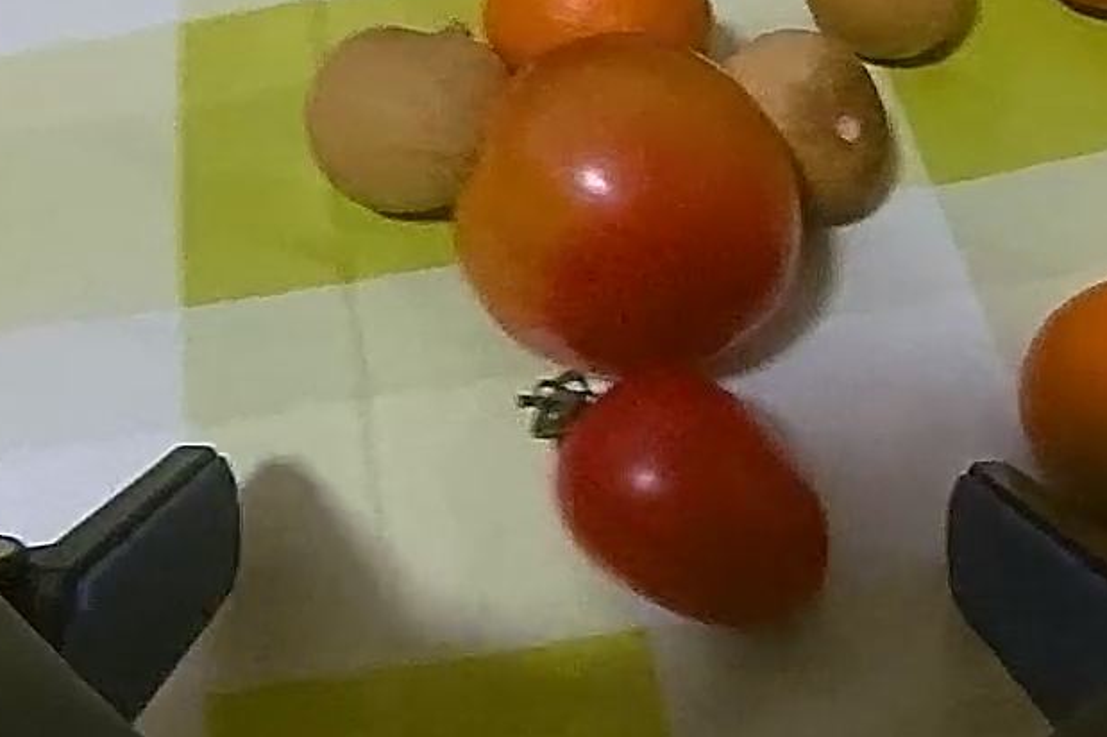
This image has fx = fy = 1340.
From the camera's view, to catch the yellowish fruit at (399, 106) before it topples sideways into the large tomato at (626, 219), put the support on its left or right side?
right
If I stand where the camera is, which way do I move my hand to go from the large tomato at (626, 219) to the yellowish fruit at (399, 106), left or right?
left
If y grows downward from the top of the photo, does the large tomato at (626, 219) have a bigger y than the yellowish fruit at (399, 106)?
yes
